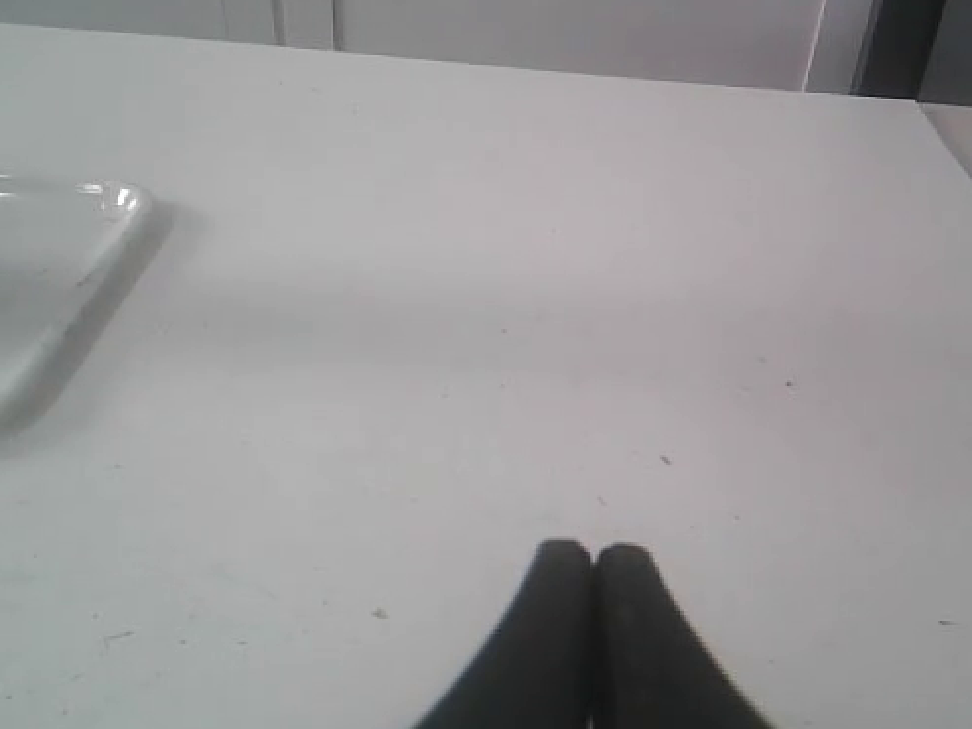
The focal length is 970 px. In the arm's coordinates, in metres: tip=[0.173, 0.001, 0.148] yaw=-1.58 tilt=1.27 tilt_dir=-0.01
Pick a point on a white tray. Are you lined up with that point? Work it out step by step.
White tray: at (46, 243)
Where the gripper would land, going straight down: below the image
Offset right in the image ~ -0.243 m
Offset up in the image ~ 0.315 m
Image right, in the arm's axes = (cos(yaw), sin(yaw)) = (cos(-1.58), sin(-1.58)) = (-0.009, -1.000)
Image up, in the arm's axes = (-sin(yaw), cos(yaw)) = (1.000, -0.009)
Move = offset right * image right + offset up * image up = -0.243 * (-0.009, -1.000) + 0.315 * (1.000, -0.009) = (0.317, 0.240) m
Goal = tip + move = (0.173, 0.001) + (0.317, 0.240) = (0.490, 0.241) m
Length of the move = sqrt(0.317**2 + 0.240**2) = 0.398 m
Lined up (within 0.02 m)? 0.398 >= 0.02, so no
